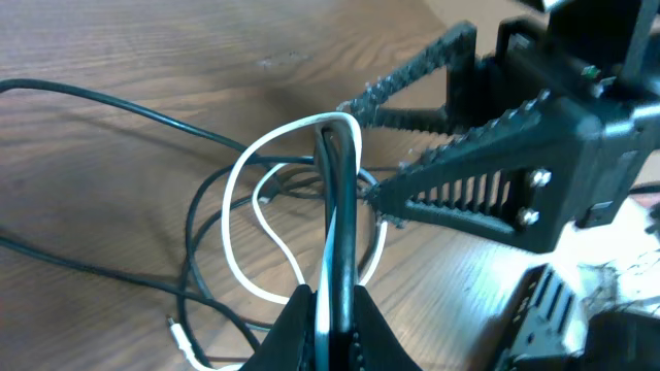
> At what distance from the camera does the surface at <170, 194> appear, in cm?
28.6 cm from the camera.
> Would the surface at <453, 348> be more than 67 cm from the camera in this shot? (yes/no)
no
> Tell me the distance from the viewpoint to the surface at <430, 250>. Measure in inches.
Around 15.7 in.
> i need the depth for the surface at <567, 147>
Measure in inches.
Estimated at 4.3 in.
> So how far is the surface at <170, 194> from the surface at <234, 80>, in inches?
It comes to 6.4 in.
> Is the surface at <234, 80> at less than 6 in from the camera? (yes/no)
no
